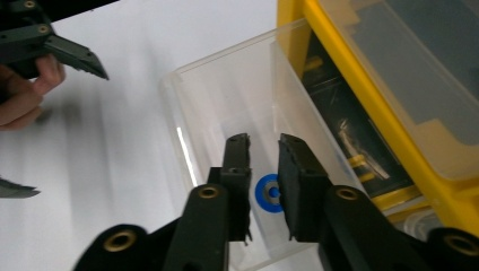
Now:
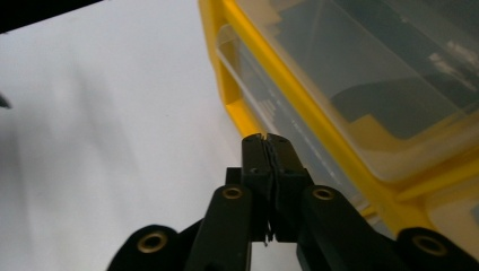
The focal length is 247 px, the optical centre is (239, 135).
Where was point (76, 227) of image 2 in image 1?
[145, 184]
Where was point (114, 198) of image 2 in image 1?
[177, 164]
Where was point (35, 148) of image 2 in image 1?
[114, 113]
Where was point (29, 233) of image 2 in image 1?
[110, 183]
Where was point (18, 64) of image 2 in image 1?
[102, 39]
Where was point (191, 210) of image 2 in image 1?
hidden
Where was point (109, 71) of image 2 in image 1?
[177, 50]
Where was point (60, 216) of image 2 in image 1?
[133, 173]
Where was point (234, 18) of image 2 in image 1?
[314, 16]
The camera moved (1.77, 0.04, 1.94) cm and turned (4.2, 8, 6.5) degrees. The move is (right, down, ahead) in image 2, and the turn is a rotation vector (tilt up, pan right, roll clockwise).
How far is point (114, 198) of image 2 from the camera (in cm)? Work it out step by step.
In image 1: (177, 164)
Lens distortion: small
Corrected for the turn = (177, 164) rotated by (-4.2, -8, -6.5) degrees = (143, 194)
Shift in x = 143 − 114 = 29 px
Pixels from centre = 143 − 239 = -96 px
Depth = (focal length × move right − pixels from centre × move ahead) ÷ shift = (247 × 1.77 − (-96) × 1.94) ÷ 29 = (437.19 − (-186.24)) ÷ 29 = 623.43 ÷ 29 = 21.5 cm
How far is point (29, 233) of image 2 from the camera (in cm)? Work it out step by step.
In image 1: (110, 183)
Lens distortion: small
Corrected for the turn = (110, 183) rotated by (-4.2, -8, -6.5) degrees = (67, 225)
Shift in x = 67 − 29 = 38 px
Pixels from centre = 67 − 239 = -172 px
Depth = (focal length × move right − pixels from centre × move ahead) ÷ shift = (247 × 1.77 − (-172) × 1.94) ÷ 38 = (437.19 − (-333.68)) ÷ 38 = 770.87 ÷ 38 = 20.3 cm
